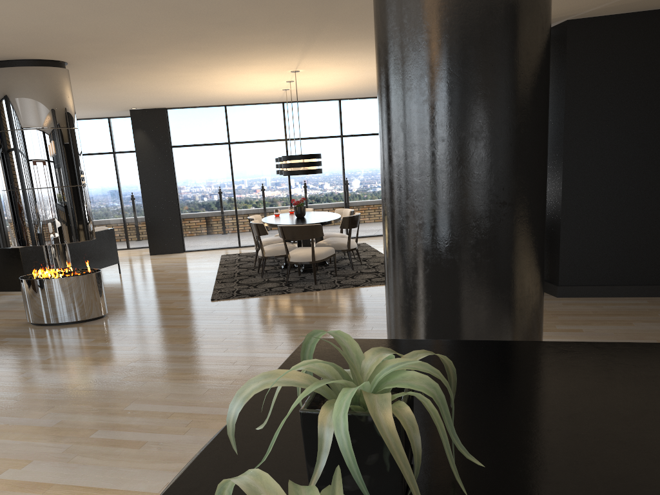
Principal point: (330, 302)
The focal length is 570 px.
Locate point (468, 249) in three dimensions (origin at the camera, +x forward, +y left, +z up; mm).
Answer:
(2434, -594, 226)

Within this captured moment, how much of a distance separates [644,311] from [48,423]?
5.15m

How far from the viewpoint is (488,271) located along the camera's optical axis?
2.48 meters

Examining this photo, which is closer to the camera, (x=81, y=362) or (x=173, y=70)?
(x=81, y=362)

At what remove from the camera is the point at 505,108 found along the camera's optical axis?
2.35 meters

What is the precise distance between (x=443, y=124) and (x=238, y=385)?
260 centimetres

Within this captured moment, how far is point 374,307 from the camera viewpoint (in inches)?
243

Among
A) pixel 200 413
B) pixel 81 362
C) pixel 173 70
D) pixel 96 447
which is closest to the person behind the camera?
pixel 96 447

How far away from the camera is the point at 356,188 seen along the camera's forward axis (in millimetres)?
11519

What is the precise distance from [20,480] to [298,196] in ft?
29.3

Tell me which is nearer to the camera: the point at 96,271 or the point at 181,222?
the point at 96,271

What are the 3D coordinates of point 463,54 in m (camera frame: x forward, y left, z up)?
(2.25, -0.53, 0.98)

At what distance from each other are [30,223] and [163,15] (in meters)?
2.83

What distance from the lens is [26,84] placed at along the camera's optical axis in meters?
5.68

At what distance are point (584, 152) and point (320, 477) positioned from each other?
5.76 m

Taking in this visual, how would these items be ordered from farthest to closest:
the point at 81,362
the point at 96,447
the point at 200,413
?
the point at 81,362
the point at 200,413
the point at 96,447

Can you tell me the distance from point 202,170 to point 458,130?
9430 mm

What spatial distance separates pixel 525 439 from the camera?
39.0 inches

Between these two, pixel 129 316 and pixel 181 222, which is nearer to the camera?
pixel 129 316

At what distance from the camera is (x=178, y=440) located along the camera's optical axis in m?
3.41

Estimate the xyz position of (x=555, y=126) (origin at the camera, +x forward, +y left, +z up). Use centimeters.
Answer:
(582, -231, 180)

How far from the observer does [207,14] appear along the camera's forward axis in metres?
4.44

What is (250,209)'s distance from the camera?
11.3 meters
